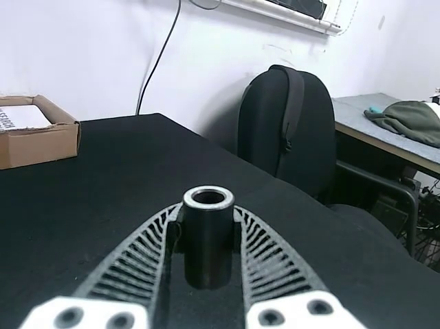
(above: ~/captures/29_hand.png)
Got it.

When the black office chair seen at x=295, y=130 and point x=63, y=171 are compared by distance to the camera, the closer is point x=63, y=171.
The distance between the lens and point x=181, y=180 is 18 in.
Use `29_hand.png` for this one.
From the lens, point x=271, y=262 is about 4 in away.
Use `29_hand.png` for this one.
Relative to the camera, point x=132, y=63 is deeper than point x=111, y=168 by 8 in.
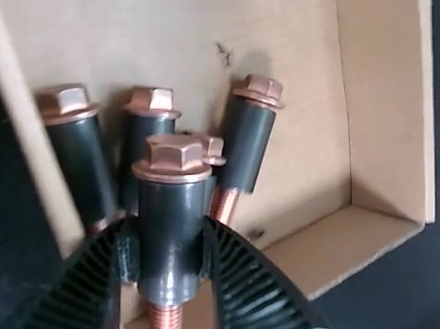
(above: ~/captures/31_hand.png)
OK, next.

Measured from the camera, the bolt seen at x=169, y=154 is 4 in away.
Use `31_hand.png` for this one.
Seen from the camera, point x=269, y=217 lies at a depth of 9 in.
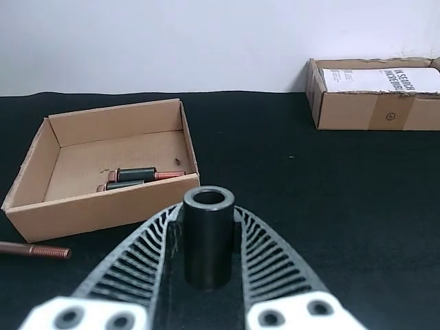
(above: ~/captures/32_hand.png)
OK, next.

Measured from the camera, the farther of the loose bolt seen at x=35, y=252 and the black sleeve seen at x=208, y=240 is the loose bolt.
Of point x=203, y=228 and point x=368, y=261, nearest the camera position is point x=203, y=228.
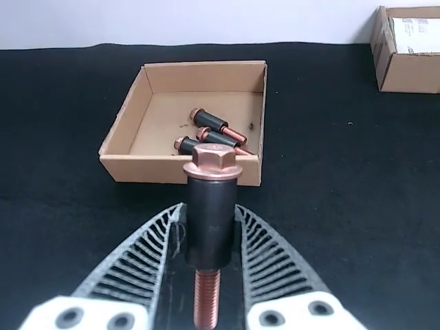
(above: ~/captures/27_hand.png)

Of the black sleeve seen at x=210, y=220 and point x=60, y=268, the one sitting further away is point x=60, y=268.
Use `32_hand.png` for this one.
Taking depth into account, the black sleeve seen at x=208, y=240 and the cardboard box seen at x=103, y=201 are 7 in apart.
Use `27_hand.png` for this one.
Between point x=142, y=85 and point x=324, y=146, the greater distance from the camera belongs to point x=142, y=85.
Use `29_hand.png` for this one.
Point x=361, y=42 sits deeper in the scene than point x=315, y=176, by 32 in.
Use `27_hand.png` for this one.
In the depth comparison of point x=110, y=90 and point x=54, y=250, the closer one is point x=54, y=250.
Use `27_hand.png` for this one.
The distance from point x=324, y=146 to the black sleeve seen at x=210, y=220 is 10 in.
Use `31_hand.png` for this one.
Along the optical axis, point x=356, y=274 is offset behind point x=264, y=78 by 4 in.
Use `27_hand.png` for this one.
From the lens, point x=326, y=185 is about 12 in away.
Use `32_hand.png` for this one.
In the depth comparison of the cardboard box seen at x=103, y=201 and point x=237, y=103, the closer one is the cardboard box seen at x=103, y=201.
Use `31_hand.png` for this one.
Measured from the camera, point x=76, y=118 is 5 in away.
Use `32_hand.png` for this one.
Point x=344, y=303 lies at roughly 9 in from the camera.
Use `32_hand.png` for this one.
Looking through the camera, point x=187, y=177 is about 10 in away.
